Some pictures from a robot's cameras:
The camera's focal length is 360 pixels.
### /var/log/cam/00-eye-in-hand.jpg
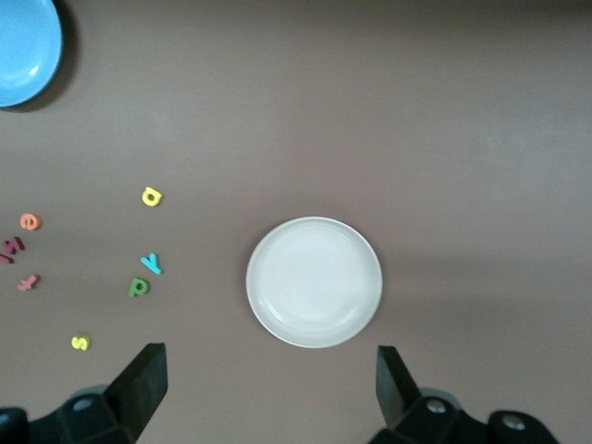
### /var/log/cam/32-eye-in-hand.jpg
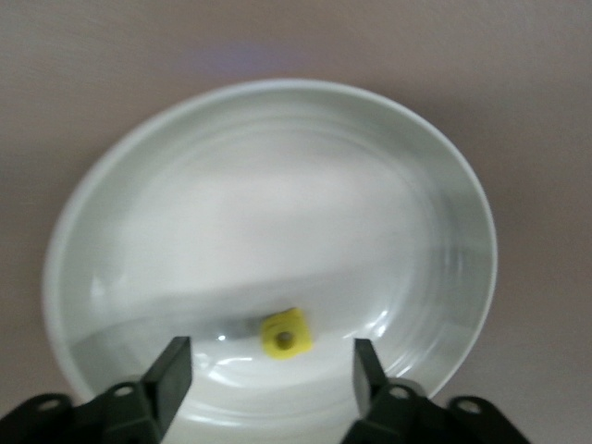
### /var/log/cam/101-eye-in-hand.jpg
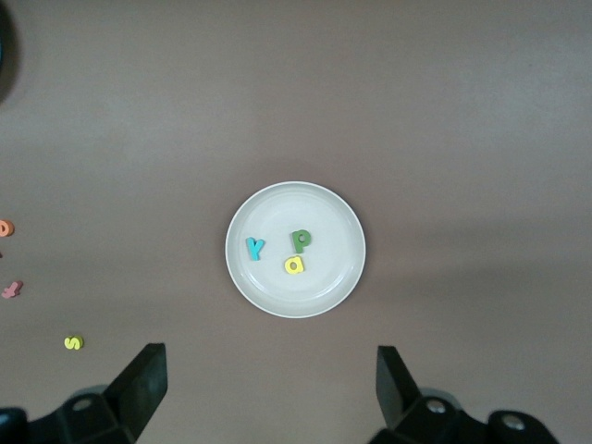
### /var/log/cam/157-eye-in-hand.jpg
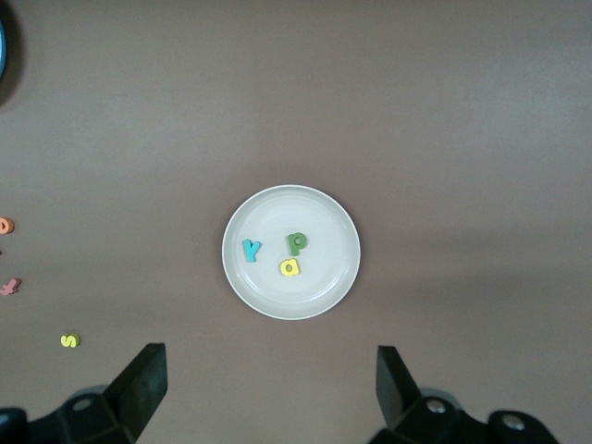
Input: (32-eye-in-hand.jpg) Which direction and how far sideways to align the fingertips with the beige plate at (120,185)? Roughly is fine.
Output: left: 0.06 m
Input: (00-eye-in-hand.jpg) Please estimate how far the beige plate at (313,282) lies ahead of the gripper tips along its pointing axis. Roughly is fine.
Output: 0.37 m
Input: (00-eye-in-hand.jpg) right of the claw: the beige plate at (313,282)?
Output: yes
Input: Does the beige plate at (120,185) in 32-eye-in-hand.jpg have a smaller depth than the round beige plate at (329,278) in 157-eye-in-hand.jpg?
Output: yes
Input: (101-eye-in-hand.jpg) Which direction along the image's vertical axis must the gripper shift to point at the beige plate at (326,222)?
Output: up
